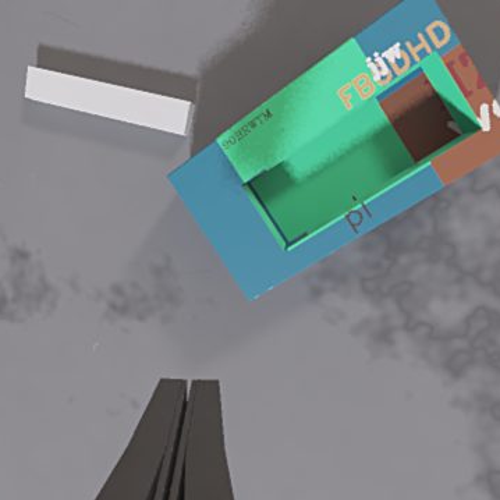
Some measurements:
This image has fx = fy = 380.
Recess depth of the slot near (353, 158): 14 mm
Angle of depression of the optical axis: 77°
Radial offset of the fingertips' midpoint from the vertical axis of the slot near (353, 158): 75 mm
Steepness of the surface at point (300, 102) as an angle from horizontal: 0°
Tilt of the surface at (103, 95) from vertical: 90°
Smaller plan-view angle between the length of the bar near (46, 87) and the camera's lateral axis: 14°
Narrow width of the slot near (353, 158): 26 mm
